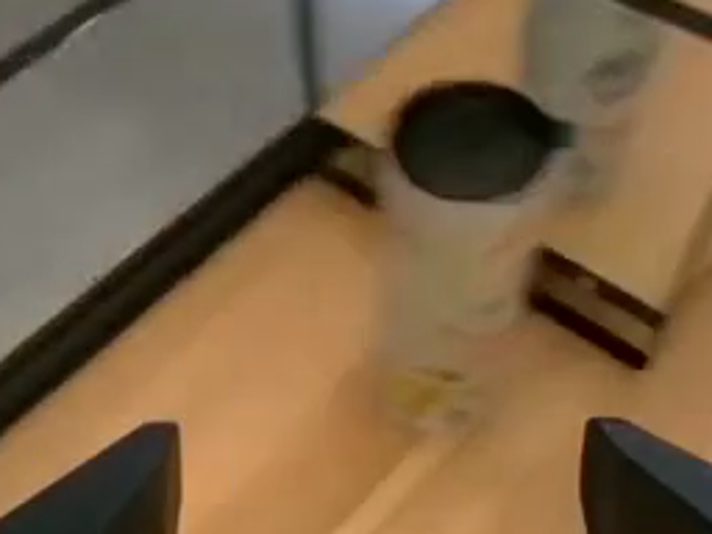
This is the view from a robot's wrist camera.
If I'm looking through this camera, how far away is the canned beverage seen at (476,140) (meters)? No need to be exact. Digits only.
0.29

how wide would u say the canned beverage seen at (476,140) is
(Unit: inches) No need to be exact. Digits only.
2

